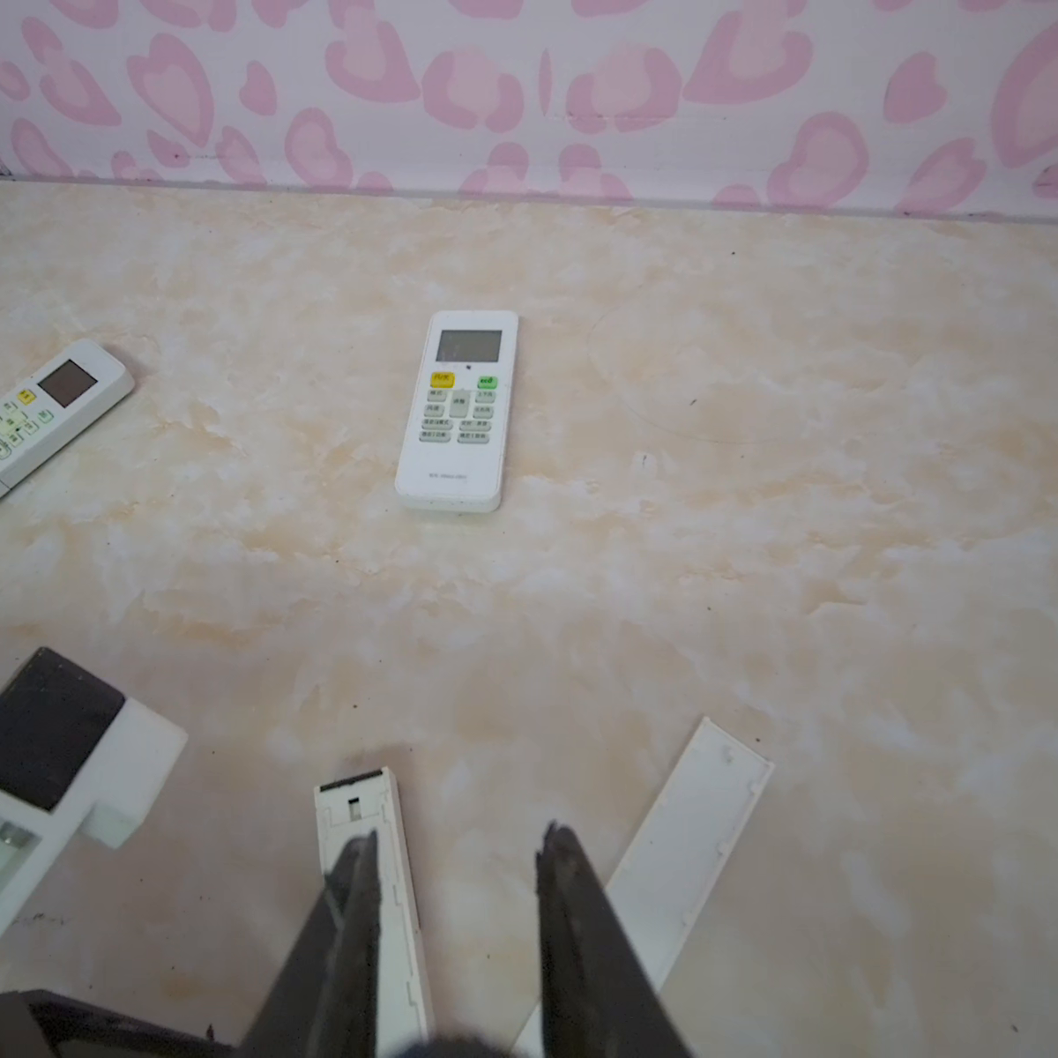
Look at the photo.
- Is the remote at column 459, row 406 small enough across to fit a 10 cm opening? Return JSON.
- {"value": true}
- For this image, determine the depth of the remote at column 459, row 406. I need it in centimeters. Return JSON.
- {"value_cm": 32.2}
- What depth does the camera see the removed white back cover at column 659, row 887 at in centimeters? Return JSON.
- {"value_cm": 21.4}
